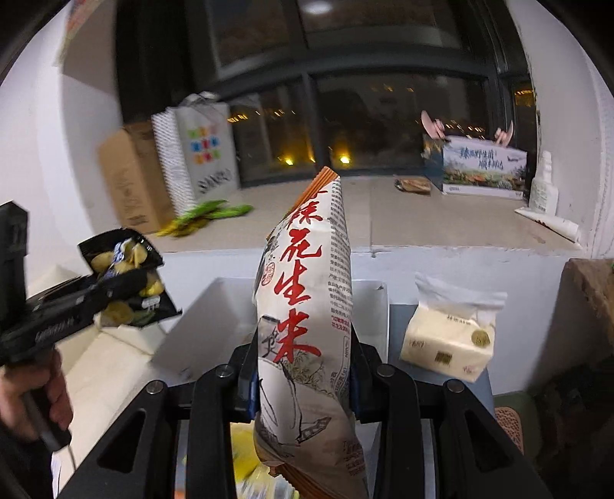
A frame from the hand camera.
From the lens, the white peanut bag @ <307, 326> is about 83 millimetres away.
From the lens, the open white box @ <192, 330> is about 331 millimetres away.
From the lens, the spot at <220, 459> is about 41 millimetres away.
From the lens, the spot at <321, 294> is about 91 millimetres away.
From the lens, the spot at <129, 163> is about 558 millimetres away.
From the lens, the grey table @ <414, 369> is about 302 millimetres away.
